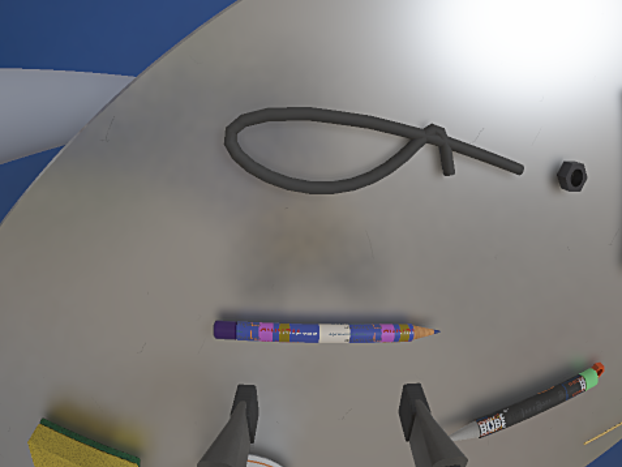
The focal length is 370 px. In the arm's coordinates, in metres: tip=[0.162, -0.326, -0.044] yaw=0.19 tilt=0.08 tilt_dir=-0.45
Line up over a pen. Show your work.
Pen: pixel (318, 333)
Spot straight below the gripper: (321, 339)
Offset right in the picture: about -0.002 m
Offset up in the picture: about 0.011 m
Picture right, in the arm's axes = (cos(yaw), sin(yaw)) = (cos(0.19), sin(0.19)) = (0.982, 0.189)
Picture up, in the arm's axes = (-sin(yaw), cos(yaw)) = (-0.189, 0.982)
Move = offset right * picture right + offset up * picture up = -0.002 * (0.982, 0.189) + 0.011 * (-0.189, 0.982) = (-0.004, 0.010) m
Goal = tip + move = (0.162, -0.326) + (-0.004, 0.010) = (0.158, -0.316) m
Distance to move = sqrt((-0.004)^2 + 0.010^2) = 0.011 m
Lined up to begin with (within 0.02 m)? 0.011 < 0.02, so yes
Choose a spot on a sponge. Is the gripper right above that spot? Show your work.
Sponge: pixel (85, 466)
Spot straight below the gripper: (321, 339)
Offset right in the picture: about -0.178 m
Offset up in the picture: about -0.113 m
Picture right, in the arm's axes = (cos(yaw), sin(yaw)) = (cos(0.19), sin(0.19)) = (0.982, 0.189)
Picture up, in the arm's axes = (-sin(yaw), cos(yaw)) = (-0.189, 0.982)
Move = offset right * picture right + offset up * picture up = -0.178 * (0.982, 0.189) + (-0.113) * (-0.189, 0.982) = (-0.153, -0.145) m
Goal = tip + move = (0.162, -0.326) + (-0.153, -0.145) = (0.009, -0.471) m
Distance to move = sqrt((-0.153)^2 + (-0.145)^2) = 0.211 m
Lined up (within 0.02 m)? 0.211 >= 0.02, so no
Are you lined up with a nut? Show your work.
Nut: pixel (577, 178)
Spot straight below the gripper: (321, 339)
Offset right in the picture: about 0.147 m
Offset up in the picture: about 0.096 m
Picture right, in the arm's axes = (cos(yaw), sin(yaw)) = (cos(0.19), sin(0.19)) = (0.982, 0.189)
Picture up, in the arm's axes = (-sin(yaw), cos(yaw)) = (-0.189, 0.982)
Move = offset right * picture right + offset up * picture up = 0.147 * (0.982, 0.189) + 0.096 * (-0.189, 0.982) = (0.126, 0.122) m
Goal = tip + move = (0.162, -0.326) + (0.126, 0.122) = (0.288, -0.204) m
Distance to move = sqrt(0.126^2 + 0.122^2) = 0.175 m
Lined up (within 0.02 m)? 0.175 >= 0.02, so no
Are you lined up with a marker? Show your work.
Marker: pixel (527, 407)
Spot straight below the gripper: (321, 339)
Offset right in the picture: about 0.158 m
Offset up in the picture: about -0.076 m
Picture right, in the arm's axes = (cos(yaw), sin(yaw)) = (cos(0.19), sin(0.19)) = (0.982, 0.189)
Picture up, in the arm's axes = (-sin(yaw), cos(yaw)) = (-0.189, 0.982)
Move = offset right * picture right + offset up * picture up = 0.158 * (0.982, 0.189) + (-0.076) * (-0.189, 0.982) = (0.170, -0.045) m
Goal = tip + move = (0.162, -0.326) + (0.170, -0.045) = (0.332, -0.371) m
Distance to move = sqrt(0.170^2 + (-0.045)^2) = 0.176 m
Lined up (within 0.02 m)? 0.176 >= 0.02, so no
